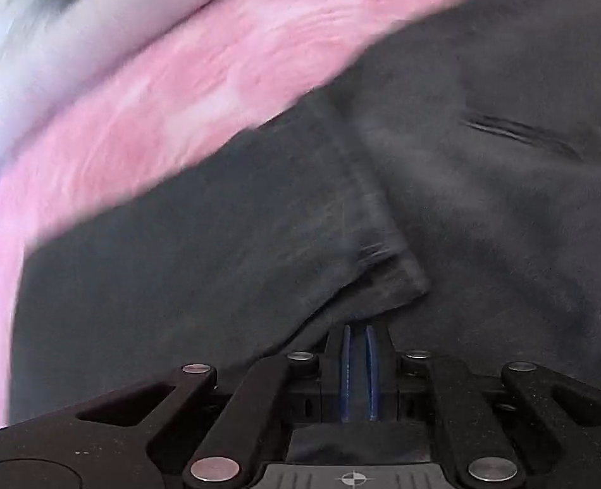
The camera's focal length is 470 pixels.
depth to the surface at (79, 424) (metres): 0.068
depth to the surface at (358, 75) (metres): 0.250
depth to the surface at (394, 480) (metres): 0.057
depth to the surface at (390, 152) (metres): 0.208
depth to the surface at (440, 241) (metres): 0.176
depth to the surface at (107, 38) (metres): 0.484
